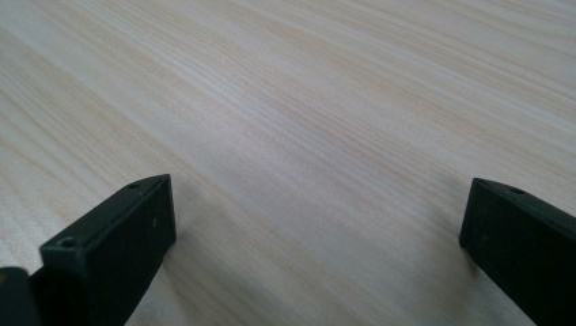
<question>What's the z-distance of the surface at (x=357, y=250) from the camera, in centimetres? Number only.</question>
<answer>9.5</answer>
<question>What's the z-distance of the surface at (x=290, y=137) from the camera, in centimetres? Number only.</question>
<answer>11.4</answer>
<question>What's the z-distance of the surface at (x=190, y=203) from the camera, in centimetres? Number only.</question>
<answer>10.2</answer>
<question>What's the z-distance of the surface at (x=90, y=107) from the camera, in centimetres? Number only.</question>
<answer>12.1</answer>
